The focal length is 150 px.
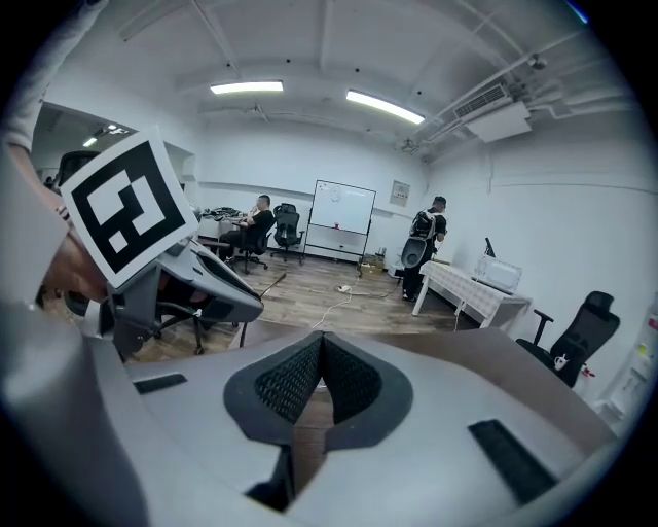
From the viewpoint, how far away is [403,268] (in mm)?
3502

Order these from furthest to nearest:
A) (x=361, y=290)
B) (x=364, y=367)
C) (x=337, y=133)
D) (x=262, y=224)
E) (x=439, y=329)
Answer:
1. (x=337, y=133)
2. (x=361, y=290)
3. (x=262, y=224)
4. (x=439, y=329)
5. (x=364, y=367)

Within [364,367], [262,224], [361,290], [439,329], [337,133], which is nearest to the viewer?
[364,367]

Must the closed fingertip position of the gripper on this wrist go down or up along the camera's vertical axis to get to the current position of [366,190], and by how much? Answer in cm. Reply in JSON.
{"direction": "up", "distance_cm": 140.7}

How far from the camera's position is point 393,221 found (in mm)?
3591

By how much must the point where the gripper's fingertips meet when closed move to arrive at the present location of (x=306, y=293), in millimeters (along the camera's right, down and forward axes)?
(-240, 405, 1875)

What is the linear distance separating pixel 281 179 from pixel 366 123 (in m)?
2.193

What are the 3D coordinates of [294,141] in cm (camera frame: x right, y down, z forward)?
(-69.6, -261.1, 295.0)

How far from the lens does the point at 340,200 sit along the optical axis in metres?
2.958

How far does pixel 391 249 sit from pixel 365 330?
2.793 meters

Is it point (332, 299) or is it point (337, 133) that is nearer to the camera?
point (332, 299)

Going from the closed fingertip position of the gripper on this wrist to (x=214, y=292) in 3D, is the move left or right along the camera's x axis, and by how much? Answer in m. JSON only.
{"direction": "left", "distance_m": 0.089}

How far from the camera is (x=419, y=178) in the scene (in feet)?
10.895

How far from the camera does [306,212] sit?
3.455 metres

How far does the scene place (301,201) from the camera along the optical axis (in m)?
3.378

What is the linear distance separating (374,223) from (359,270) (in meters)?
1.201

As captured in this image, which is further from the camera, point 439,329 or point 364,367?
point 439,329

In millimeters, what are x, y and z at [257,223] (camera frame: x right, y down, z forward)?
(-962, -491, 2060)

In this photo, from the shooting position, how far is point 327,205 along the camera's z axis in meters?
2.988

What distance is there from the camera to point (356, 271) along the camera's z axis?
333.6cm

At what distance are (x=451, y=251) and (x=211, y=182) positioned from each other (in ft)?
17.873

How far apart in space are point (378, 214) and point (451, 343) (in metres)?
3.613

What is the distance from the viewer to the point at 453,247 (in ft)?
7.899

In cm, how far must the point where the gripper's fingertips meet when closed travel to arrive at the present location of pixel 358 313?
178.9

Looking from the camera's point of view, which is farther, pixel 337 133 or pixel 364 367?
pixel 337 133

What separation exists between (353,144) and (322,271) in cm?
292.5

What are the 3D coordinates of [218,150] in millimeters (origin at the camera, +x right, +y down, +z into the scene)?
(-2568, -2583, 2829)
